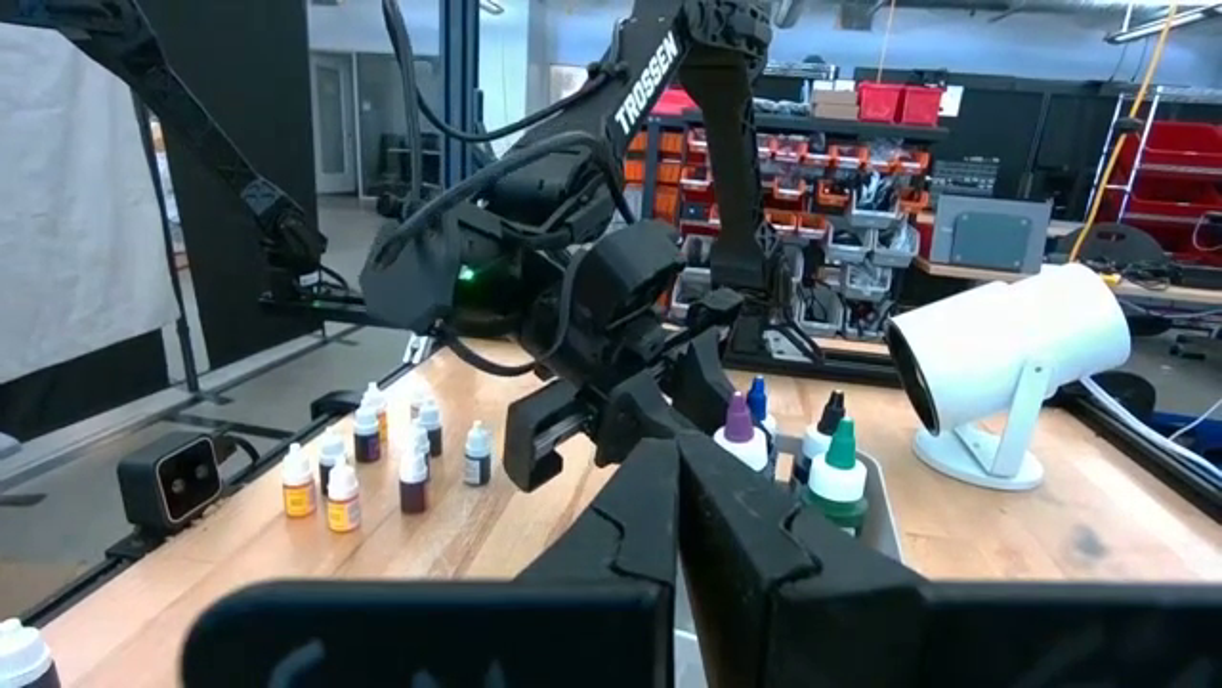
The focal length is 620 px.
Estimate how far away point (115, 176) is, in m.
2.002
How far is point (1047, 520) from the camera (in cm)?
46.5
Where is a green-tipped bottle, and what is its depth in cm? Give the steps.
Pixel: (833, 494)
Opposite edges: (813, 466), (866, 481)
Apparent size = √((866 − 813)² + (481 − 466)²) = 55 px
Real size ≈ 2.6 cm
Distance from the camera = focal length × real size / apparent size = 620 × 2.6 / 55 = 29.3 cm
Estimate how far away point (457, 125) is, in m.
0.714
